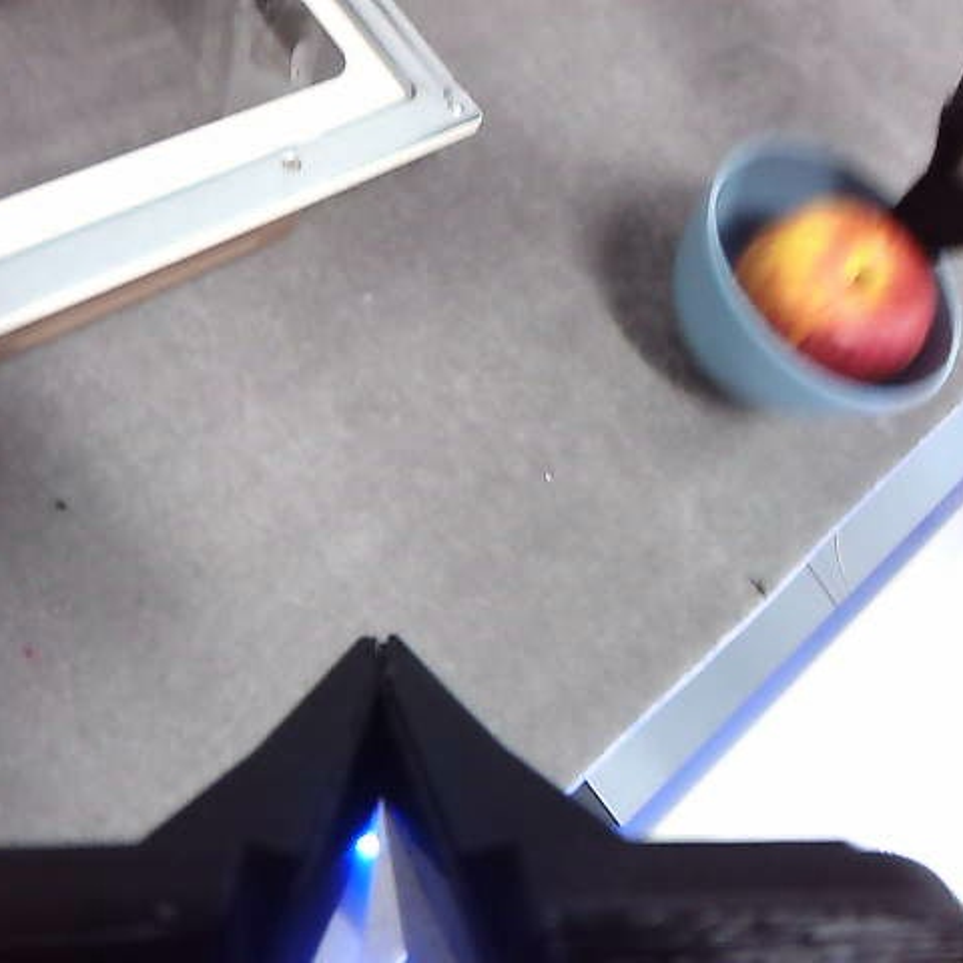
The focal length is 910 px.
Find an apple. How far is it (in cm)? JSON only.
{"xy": [837, 275], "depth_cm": 35.9}
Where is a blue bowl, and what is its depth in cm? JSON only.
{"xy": [767, 179], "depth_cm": 39.1}
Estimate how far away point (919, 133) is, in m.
0.513
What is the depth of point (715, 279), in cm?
35.3
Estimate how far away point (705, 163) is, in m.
0.456
